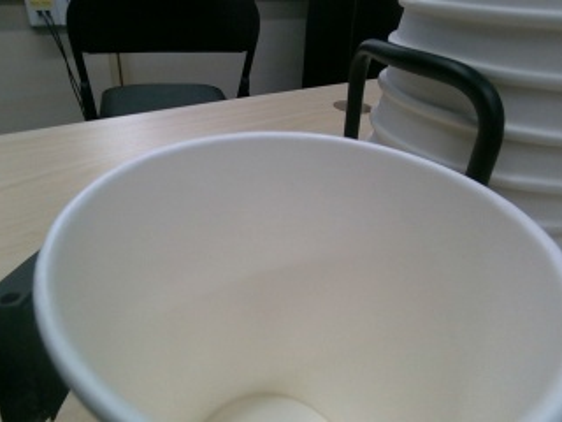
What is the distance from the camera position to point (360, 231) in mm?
102

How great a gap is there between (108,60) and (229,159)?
1460 millimetres

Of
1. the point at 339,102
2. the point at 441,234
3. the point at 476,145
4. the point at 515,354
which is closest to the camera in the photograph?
the point at 515,354

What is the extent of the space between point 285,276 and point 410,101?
0.242 feet

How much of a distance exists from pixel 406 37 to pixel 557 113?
50 millimetres

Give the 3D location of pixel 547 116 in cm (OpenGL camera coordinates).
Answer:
(7.2, 2.5, -11.0)

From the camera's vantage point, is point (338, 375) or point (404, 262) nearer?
point (404, 262)

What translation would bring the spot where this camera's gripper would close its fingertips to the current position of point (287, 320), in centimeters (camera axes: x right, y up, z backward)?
(0.3, -2.7, -0.6)

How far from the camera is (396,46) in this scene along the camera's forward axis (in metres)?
0.124

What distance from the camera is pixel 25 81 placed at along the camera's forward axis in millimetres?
1170

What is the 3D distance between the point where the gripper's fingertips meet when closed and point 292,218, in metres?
0.012

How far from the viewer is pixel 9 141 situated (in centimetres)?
32.7

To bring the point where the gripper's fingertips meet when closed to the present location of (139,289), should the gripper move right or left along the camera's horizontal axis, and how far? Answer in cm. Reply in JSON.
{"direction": "left", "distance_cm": 3.2}

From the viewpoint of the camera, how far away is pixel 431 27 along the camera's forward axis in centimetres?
11.9

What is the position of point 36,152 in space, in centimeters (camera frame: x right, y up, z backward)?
(-21.5, 5.2, -31.4)

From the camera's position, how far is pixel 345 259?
0.345 ft

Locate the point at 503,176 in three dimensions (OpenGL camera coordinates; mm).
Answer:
(66, 10, -120)

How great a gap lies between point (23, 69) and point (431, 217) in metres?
1.444

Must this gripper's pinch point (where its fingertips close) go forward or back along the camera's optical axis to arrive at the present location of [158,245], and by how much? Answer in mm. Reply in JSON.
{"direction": "back", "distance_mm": 24}

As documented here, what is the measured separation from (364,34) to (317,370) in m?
1.465

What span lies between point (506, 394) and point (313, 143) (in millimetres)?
65

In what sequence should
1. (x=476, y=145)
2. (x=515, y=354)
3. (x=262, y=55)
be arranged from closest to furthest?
(x=515, y=354) < (x=476, y=145) < (x=262, y=55)

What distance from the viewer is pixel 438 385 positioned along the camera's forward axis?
0.291 ft

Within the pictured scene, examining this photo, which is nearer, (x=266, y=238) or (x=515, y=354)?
(x=515, y=354)

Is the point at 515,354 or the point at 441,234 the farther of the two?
the point at 441,234

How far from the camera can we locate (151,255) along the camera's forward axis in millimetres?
89

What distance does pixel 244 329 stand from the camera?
0.118m
